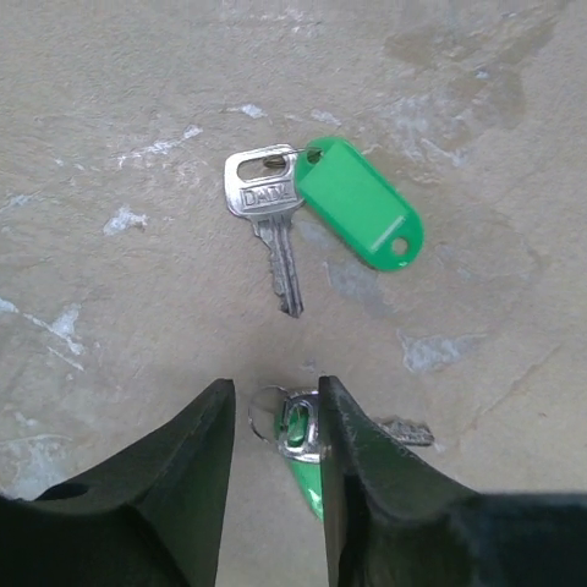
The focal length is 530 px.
(1) Do you know how far the fingertips are from the key at (263, 198)? (in cm) Tell me briefly.
Solution: I'd put it at 5.8cm.
(2) fingertips to the green tag at (360, 204), forward component along the approach axis only? (in cm) Tell me briefly.
Solution: 4.9cm forward.
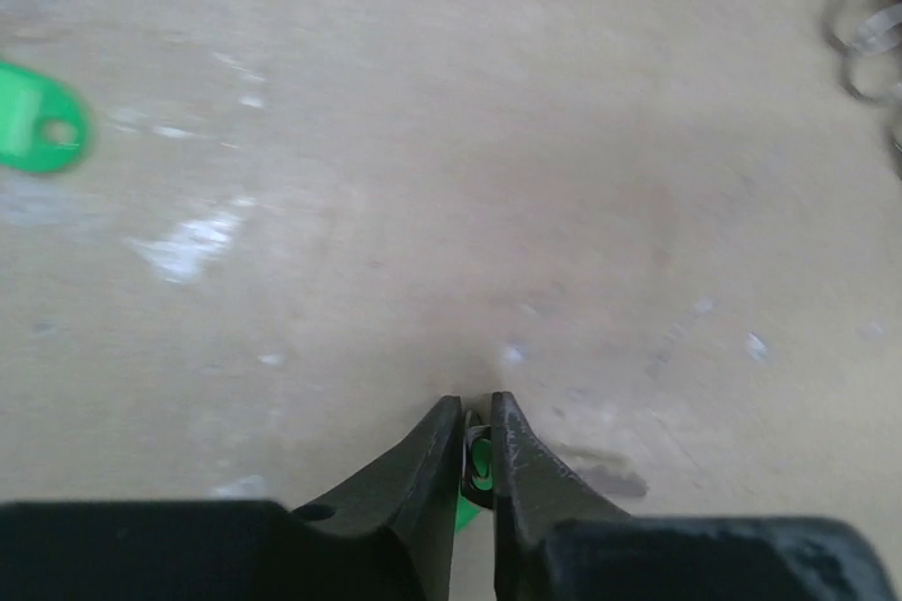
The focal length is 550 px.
(3) Do you know how far the fingertips are from the green tag at (22, 118)? (in cm) Tell me briefly.
Solution: I'd put it at 12.5cm.
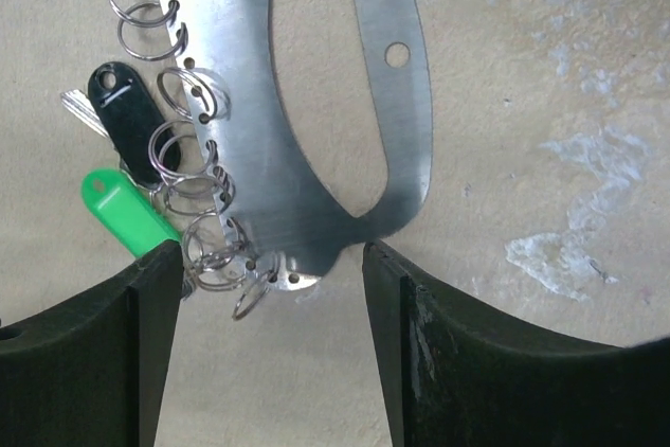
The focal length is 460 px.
(4) Do you know how far the fingertips are from the green tag at (118, 204)? (in cm) Tell me briefly.
Solution: I'd put it at 6.8cm.
